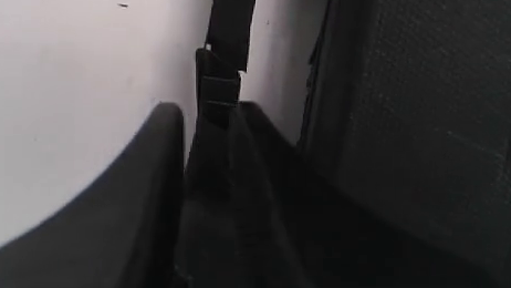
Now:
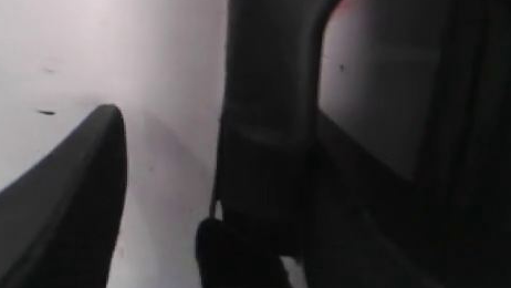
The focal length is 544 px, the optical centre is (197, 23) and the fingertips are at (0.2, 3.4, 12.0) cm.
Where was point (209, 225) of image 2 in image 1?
[203, 50]
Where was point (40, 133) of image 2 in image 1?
[118, 19]
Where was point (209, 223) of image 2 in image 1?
[202, 50]
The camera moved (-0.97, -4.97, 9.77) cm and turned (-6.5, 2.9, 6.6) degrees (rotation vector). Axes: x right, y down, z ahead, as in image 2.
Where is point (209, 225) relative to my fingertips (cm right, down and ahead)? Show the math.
In image 1: (203, 50)
Lens distortion: small
With the camera's turn undone = (203, 50) rotated by (6.5, -2.9, -6.6) degrees = (175, -11)
Parallax in y = -11 - 225 = -236 px
Pixels from centre = -11 - 23 = -34 px
Depth = (focal length * move down - pixels from centre * move ahead) / parallax = (544 * (-4.97) - (-34) * 9.77) / (-236) = (-2703.68 - (-332.18)) / (-236) = -2371.5 / (-236) = 10.0 cm
Right of the camera = (x - centre x) * depth / focal length = (209 - 197) * 10.0 / 544 = 0.2 cm
Down from the camera = (y - centre y) * depth / focal length = (225 - 23) * 10.0 / 544 = 3.7 cm
Offset = (right, down, depth) - fingertips = (0.2, 3.7, 10.0) - (0.2, 3.4, 12.0) = (0.0, 0.3, -2.0) cm
Would closing now pinch that exact spot? yes
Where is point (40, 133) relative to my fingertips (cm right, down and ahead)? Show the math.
In image 1: (118, 19)
Lens distortion: small
With the camera's turn undone = (118, 19) rotated by (6.5, -2.9, -6.6) degrees = (86, -32)
Parallax in y = -32 - 133 = -165 px
Pixels from centre = -32 - 23 = -55 px
Depth = (focal length * move down - pixels from centre * move ahead) / parallax = (544 * (-4.97) - (-55) * 9.77) / (-165) = (-2703.68 - (-537.35)) / (-165) = -2166.33 / (-165) = 13.1 cm
Right of the camera = (x - centre x) * depth / focal length = (40 - 197) * 13.1 / 544 = -3.8 cm
Down from the camera = (y - centre y) * depth / focal length = (133 - 23) * 13.1 / 544 = 2.6 cm
Offset = (right, down, depth) - fingertips = (-3.8, 2.6, 13.1) - (0.2, 3.4, 12.0) = (-4.0, -0.8, 1.1) cm
Would closing now pinch that exact spot? maybe
